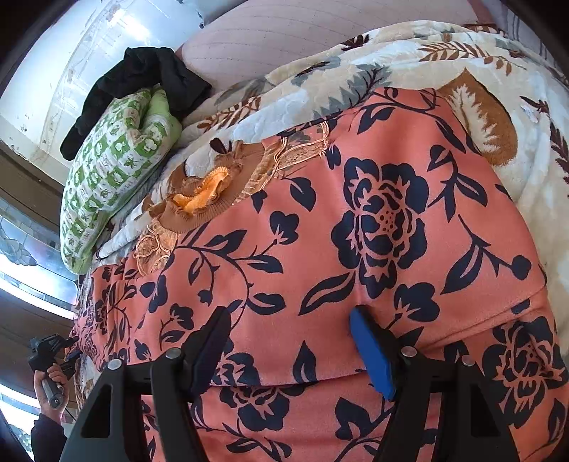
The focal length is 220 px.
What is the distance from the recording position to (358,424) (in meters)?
0.078

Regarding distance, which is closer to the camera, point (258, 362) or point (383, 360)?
point (383, 360)

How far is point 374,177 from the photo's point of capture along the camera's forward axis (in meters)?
0.116

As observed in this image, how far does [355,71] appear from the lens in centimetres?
20.5

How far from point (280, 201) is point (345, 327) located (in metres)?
0.100

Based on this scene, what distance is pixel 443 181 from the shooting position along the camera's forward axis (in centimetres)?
9.6

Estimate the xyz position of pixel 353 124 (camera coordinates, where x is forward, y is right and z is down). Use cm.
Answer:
(13.1, 4.6, -8.9)

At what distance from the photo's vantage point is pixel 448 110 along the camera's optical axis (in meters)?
0.106

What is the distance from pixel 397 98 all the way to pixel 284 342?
17.6 centimetres

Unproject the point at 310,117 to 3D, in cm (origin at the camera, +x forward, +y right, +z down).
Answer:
(20.4, 2.4, -14.4)

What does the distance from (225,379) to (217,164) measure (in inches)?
8.91

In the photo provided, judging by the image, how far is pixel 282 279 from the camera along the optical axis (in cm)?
13.5

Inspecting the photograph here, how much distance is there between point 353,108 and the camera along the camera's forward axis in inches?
6.79

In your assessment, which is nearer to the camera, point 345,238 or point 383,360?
point 383,360

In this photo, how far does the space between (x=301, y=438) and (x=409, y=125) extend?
19.8 centimetres

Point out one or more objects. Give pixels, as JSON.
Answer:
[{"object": "cream leaf-print blanket", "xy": [391, 64]}]

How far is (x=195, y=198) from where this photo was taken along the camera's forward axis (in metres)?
0.233
